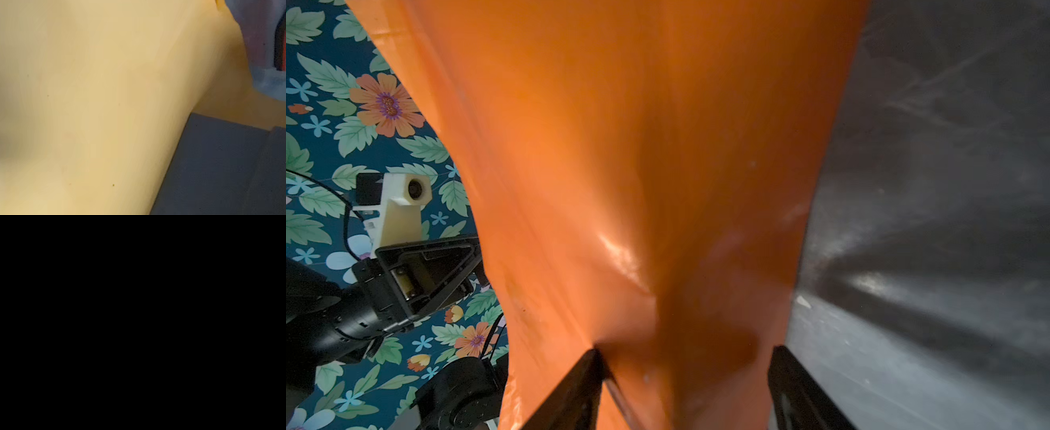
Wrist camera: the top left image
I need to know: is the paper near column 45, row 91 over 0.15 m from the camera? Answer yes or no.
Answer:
no
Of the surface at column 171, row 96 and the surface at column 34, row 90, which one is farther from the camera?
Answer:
the surface at column 171, row 96
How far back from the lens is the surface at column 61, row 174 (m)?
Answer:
0.135 m
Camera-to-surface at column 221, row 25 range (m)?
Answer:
0.260 m
